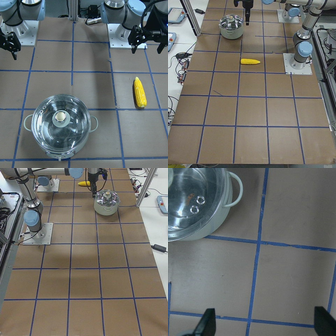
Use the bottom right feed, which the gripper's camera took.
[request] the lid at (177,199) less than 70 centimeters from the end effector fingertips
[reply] yes
